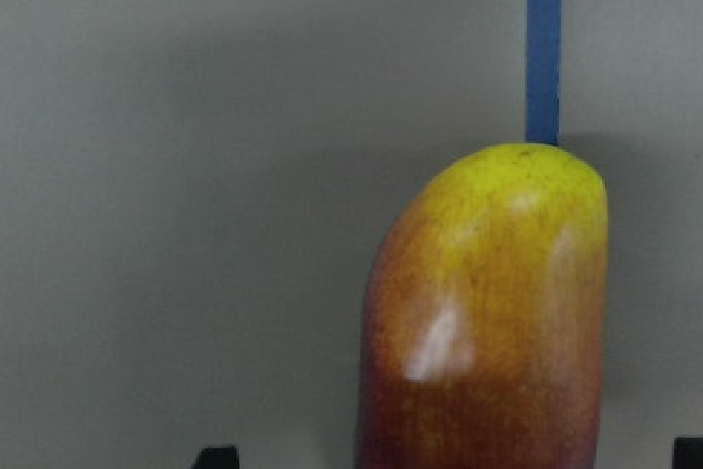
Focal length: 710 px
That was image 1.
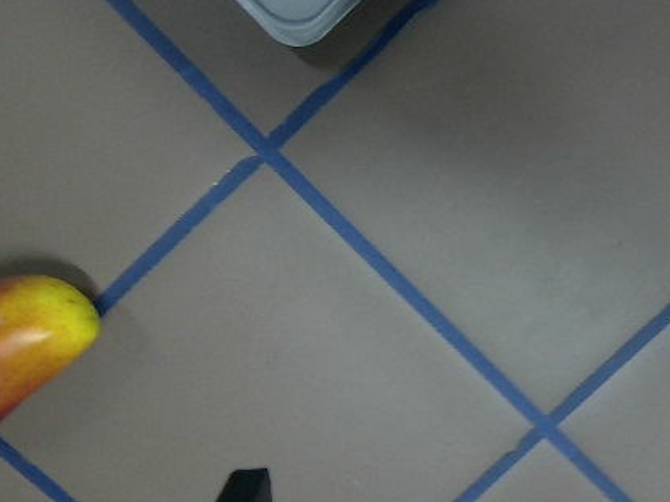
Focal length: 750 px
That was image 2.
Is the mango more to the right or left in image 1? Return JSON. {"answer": "right"}
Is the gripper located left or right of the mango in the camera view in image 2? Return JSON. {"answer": "right"}
